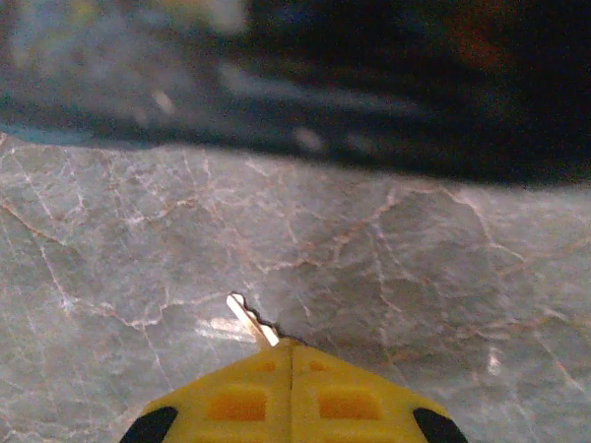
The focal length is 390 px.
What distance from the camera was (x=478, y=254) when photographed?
0.288 ft

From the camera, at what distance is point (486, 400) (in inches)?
3.72

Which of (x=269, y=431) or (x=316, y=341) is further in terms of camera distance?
(x=316, y=341)

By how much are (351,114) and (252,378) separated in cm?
6.0

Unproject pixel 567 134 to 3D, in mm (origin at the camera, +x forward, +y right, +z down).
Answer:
(78, 56, -18)

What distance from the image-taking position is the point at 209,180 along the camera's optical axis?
0.326ft

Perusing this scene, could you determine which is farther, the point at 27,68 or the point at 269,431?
the point at 27,68

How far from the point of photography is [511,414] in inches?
3.69

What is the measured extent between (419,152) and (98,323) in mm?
105

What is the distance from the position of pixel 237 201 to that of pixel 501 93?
6.5 cm

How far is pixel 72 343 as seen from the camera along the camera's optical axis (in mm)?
123

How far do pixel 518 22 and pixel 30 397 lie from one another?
17.9 cm

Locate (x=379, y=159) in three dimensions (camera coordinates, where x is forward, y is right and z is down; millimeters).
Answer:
(88, 19, -14)

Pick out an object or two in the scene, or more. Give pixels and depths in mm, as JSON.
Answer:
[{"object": "key", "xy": [251, 320], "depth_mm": 105}]

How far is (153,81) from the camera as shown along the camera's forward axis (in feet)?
0.318

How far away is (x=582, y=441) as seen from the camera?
0.091 meters

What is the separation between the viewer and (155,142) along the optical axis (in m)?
0.100
